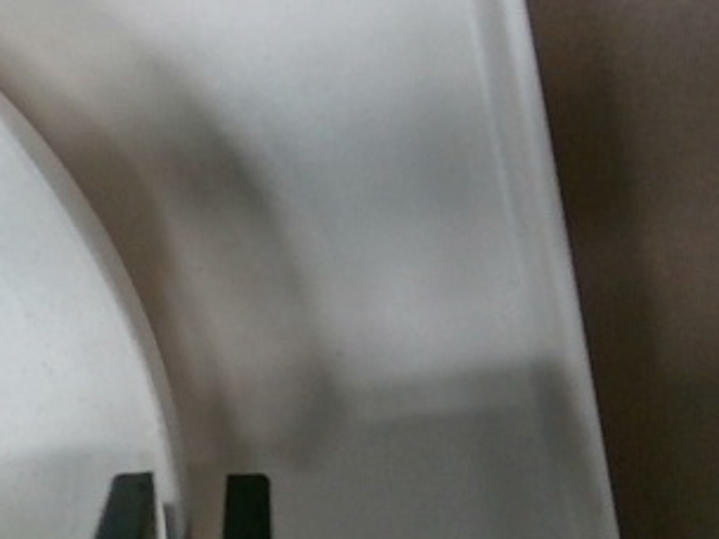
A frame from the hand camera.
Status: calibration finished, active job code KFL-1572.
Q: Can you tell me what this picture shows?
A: It's a blurry close-up of a pale object with a curved edge beside a white, straight-edged surface, with a brown area beyond and two dark gripper tips at the bottom.
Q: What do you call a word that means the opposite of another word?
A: It's called an antonym.
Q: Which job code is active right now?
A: KFL-1572
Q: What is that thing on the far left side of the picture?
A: It's a pale object with a rounded edge, though exactly what it is isn't clear.
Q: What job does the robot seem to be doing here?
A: No clear task can be made out, as the gripper is just near some pale surfaces.
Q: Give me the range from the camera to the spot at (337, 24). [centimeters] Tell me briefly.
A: Looks like 14.4 centimetres.
